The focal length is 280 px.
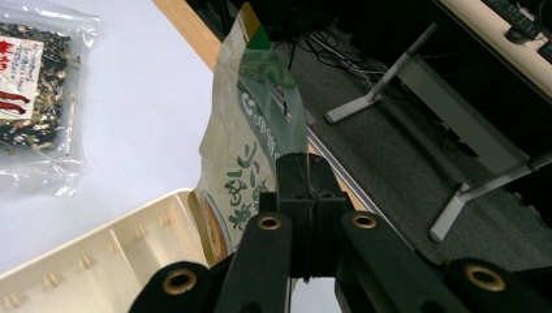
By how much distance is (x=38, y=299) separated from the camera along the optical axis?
0.23 m

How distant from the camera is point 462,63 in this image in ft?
5.01

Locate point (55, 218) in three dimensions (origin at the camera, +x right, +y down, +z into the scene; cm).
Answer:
(-21.2, 5.9, 27.0)

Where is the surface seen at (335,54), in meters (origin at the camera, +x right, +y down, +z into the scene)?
(0.406, -0.695, 1.899)

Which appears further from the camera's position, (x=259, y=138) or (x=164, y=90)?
(x=164, y=90)

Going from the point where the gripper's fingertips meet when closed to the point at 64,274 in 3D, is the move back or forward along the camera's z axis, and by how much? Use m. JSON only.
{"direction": "forward", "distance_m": 0.131}

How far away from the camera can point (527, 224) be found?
5.575ft

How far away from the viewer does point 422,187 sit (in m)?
1.53

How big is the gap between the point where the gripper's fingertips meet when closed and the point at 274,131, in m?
0.02

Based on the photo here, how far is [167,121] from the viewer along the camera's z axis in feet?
1.22

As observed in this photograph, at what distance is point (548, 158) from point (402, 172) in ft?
1.90

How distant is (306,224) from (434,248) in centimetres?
152.5

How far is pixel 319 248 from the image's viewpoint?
0.269ft

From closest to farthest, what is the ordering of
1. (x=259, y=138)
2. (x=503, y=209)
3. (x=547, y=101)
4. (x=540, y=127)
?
(x=259, y=138) < (x=547, y=101) < (x=540, y=127) < (x=503, y=209)

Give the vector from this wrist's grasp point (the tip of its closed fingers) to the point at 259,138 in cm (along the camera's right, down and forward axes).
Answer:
(-1.6, -1.6, 1.1)

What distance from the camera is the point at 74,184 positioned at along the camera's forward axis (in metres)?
0.29

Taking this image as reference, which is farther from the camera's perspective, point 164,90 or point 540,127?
point 540,127

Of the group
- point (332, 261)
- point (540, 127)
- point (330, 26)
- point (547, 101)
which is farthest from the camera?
point (330, 26)

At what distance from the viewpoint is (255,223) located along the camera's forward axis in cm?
7.2

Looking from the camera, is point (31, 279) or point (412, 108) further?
point (412, 108)

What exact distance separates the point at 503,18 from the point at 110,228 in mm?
1301

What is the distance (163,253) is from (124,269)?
37 millimetres

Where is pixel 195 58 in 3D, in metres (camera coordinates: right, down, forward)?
(-0.127, -0.159, 0.451)

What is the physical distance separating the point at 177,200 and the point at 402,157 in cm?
156.1

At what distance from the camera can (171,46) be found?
445 mm

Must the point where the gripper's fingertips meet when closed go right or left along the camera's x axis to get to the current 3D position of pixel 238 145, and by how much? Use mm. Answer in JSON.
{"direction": "left", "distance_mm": 27}

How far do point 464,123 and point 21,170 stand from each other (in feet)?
5.44
